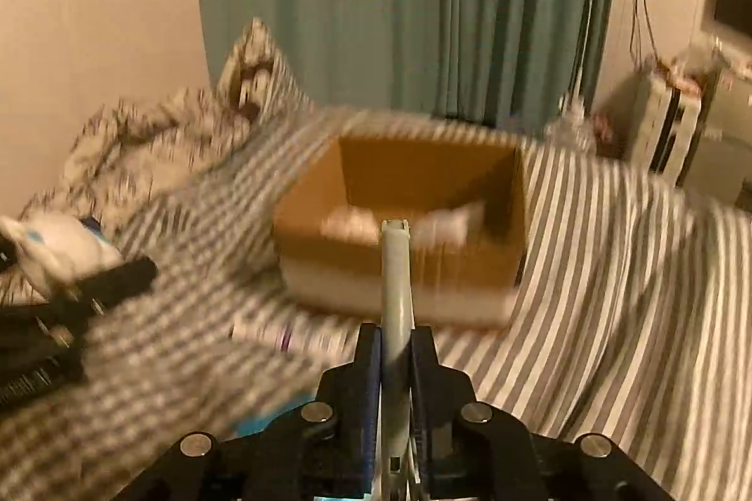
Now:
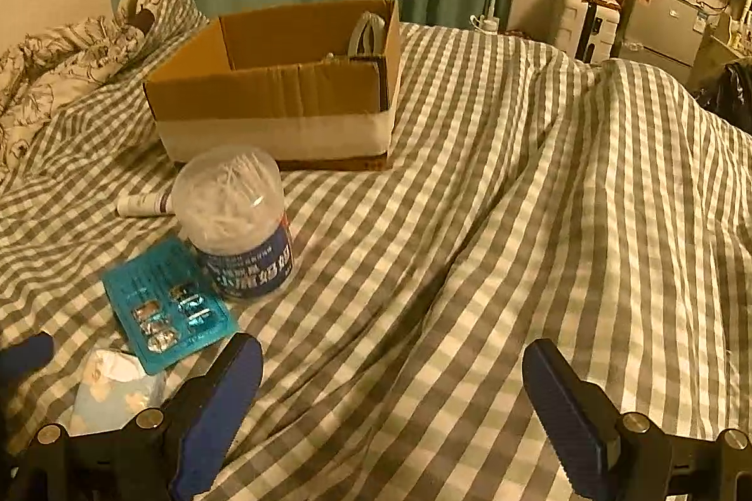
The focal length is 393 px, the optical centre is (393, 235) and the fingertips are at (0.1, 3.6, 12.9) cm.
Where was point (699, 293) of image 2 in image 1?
[747, 469]
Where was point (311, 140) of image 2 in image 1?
[444, 305]
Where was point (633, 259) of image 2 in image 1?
[702, 451]
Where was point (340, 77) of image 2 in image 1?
[480, 260]
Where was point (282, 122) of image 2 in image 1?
[417, 287]
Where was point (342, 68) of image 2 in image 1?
[483, 254]
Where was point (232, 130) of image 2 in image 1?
[365, 285]
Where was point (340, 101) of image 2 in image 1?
[477, 281]
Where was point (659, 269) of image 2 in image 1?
[720, 457]
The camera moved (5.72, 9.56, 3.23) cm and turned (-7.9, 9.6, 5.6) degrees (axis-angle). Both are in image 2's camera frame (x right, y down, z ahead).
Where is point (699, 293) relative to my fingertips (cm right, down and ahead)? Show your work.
Match in image 1: (747, 469)
Lens distortion: too large to triangulate
Depth by eye ≈ 21.2 cm
Right of the camera ≈ 21.5 cm
Down from the camera ≈ 4.1 cm
From the fingertips = (right, down, depth) - fingertips = (21.5, 4.1, 21.2) - (0.1, 3.6, 12.9) = (21.4, 0.5, 8.3) cm
If I closed now, would that point be between the fingertips? no
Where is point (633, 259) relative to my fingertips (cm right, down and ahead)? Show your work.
Match in image 1: (702, 451)
Lens distortion: too large to triangulate
Depth by eye ≈ 21.3 cm
Right of the camera ≈ 15.1 cm
Down from the camera ≈ 1.5 cm
From the fingertips = (right, down, depth) - fingertips = (15.1, 1.5, 21.3) - (0.1, 3.6, 12.9) = (15.0, -2.1, 8.4) cm
If I closed now, would that point be between the fingertips? no
